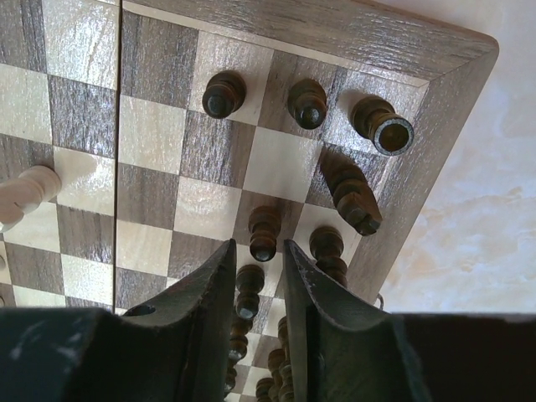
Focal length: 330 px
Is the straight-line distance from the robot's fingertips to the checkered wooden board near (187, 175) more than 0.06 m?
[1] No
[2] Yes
1
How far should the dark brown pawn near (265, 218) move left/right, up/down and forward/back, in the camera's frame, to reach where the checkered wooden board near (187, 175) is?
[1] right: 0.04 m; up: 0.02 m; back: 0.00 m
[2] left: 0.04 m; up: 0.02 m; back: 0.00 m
2
